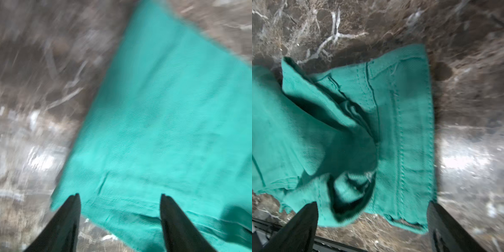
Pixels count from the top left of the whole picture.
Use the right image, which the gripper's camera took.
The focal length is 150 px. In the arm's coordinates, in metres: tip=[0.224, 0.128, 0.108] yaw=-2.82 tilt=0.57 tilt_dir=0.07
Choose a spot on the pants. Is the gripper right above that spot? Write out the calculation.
Pants: at (322, 127)
Going straight down, the gripper lands at: (408, 155)
Gap right in the picture ≈ -0.098 m
Gap up in the picture ≈ 0.018 m
Picture right, in the arm's axes = (cos(yaw), sin(yaw)) = (cos(-2.82), sin(-2.82)) = (-0.949, -0.316)
Picture up, in the arm's axes = (-sin(yaw), cos(yaw)) = (0.316, -0.949)
Move = gap right · picture right + gap up · picture up = -0.098 · (-0.949, -0.316) + 0.018 · (0.316, -0.949) = (0.099, 0.014) m
Goal = tip + move = (0.224, 0.128) + (0.099, 0.014) = (0.323, 0.142) m
Length of the move = √(0.099² + 0.014²) = 0.100 m
Lined up (within 0.02 m)? 0.100 ≥ 0.02, so no
